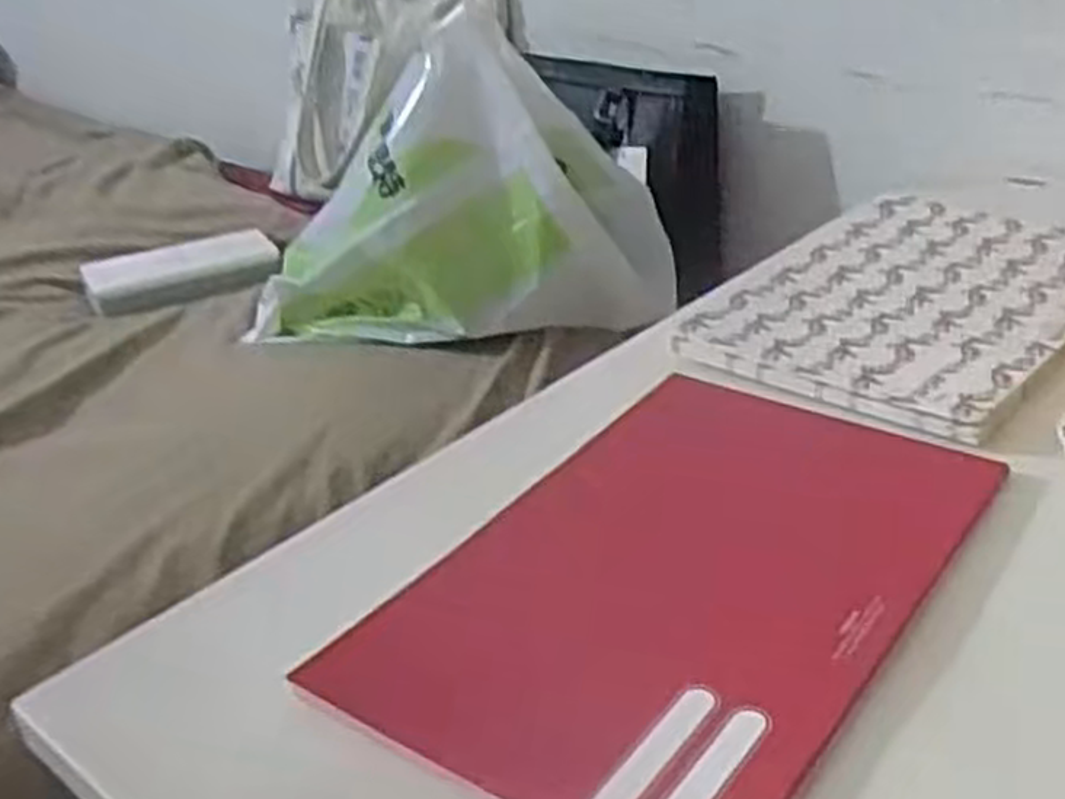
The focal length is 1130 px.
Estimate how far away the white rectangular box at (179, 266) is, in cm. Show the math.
Edge pixels: (84, 292), (280, 250)
Actual size ≈ 18.3 cm
Size in the image = √((280 − 84)² + (292 − 250)²) = 200 px
Depth = focal length × actual size / size in the image = 1130 × 18.3 / 200 = 103.4 cm
